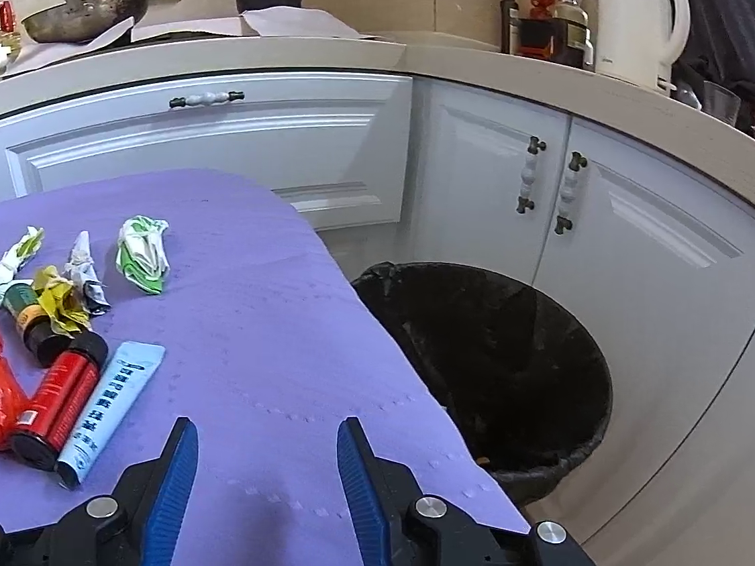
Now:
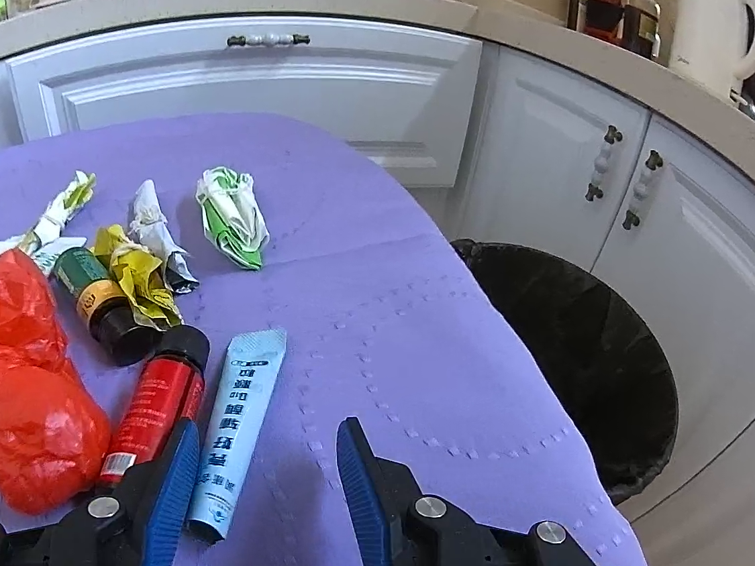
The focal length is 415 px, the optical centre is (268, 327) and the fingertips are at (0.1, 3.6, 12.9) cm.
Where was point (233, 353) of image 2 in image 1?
[120, 354]
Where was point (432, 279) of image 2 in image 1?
[301, 287]
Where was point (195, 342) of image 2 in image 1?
[96, 344]
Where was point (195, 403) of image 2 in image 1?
[88, 384]
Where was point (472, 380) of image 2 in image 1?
[320, 363]
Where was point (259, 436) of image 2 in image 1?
[128, 412]
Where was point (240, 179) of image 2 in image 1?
[153, 224]
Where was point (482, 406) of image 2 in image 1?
[325, 382]
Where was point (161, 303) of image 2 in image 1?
[76, 320]
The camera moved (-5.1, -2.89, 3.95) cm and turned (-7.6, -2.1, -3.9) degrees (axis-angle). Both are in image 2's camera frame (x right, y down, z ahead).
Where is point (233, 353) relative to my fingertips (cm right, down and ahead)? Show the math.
In image 1: (120, 354)
Lens distortion: too large to triangulate
Depth ≈ 15.8 cm
Right of the camera = (x - centre x) × depth / focal length = (233 - 268) × 15.8 / 415 = -1.3 cm
Down from the camera = (y - centre y) × depth / focal length = (353 - 327) × 15.8 / 415 = 1.0 cm
From the fingertips = (right, down, depth) - fingertips = (-1.3, 1.0, 15.8) - (0.1, 3.6, 12.9) = (-1.4, -2.6, 2.9) cm
Between the fingers? no
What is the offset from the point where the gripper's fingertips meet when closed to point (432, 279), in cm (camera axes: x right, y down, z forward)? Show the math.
In image 1: (301, 287)
Lens distortion: too large to triangulate
Depth ≈ 19.7 cm
Right of the camera ≈ 8.3 cm
Down from the camera ≈ -2.4 cm
From the fingertips = (right, down, depth) - fingertips = (8.3, -2.4, 19.7) - (0.1, 3.6, 12.9) = (8.2, -6.0, 6.8) cm
Between the fingers? no
